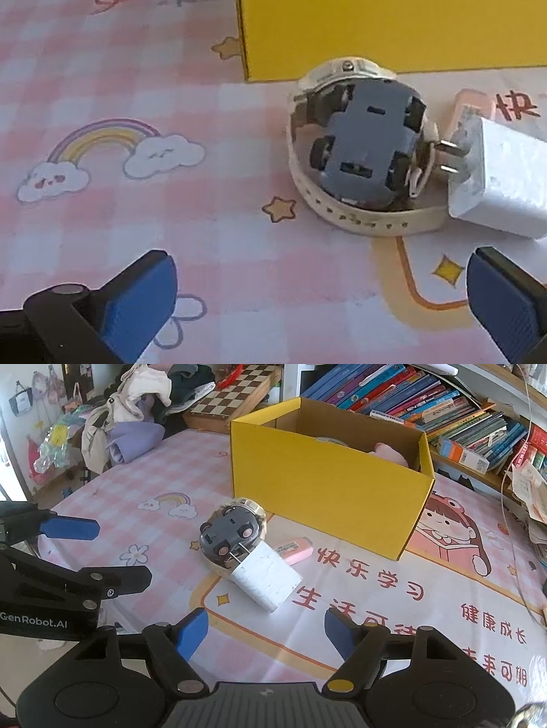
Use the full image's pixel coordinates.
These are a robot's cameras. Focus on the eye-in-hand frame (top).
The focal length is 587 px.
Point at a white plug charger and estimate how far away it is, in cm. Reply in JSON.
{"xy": [510, 181], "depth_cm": 22.8}
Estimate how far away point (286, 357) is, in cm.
21.0
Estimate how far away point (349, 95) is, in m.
0.258
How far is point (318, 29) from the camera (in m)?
0.316
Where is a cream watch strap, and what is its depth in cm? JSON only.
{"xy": [361, 224], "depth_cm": 24.7}
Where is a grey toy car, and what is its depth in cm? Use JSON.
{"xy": [365, 138], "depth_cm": 24.5}
